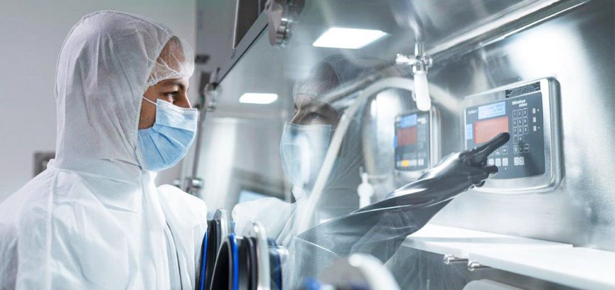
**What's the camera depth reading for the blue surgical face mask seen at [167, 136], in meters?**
1.28

